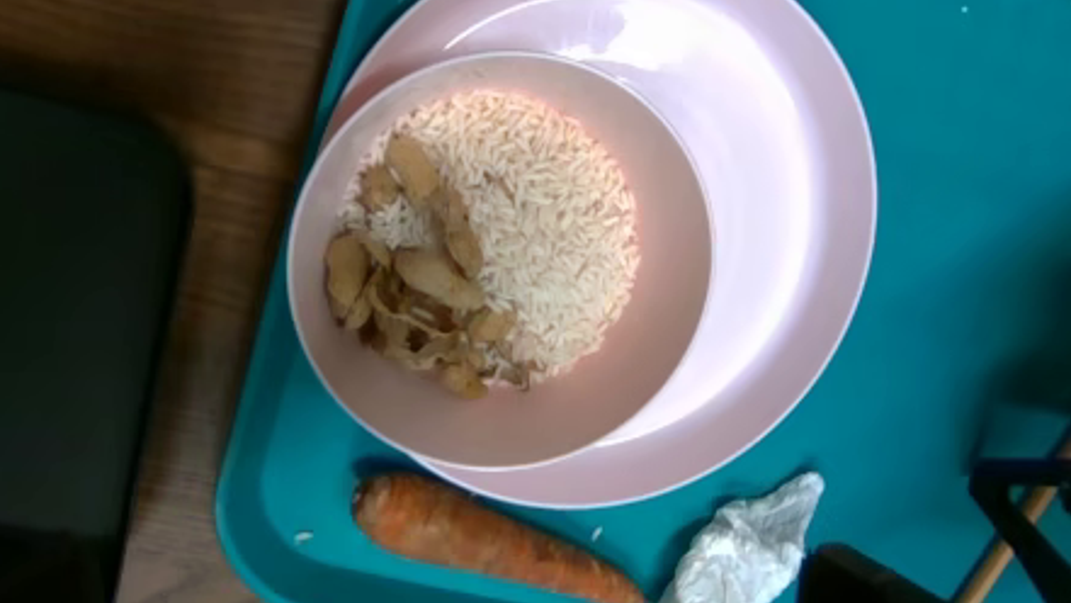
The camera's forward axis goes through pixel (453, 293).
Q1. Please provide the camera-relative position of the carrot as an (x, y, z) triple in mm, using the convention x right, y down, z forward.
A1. (-11, 75, 264)

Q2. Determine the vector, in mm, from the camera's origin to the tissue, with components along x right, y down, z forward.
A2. (107, 102, 295)

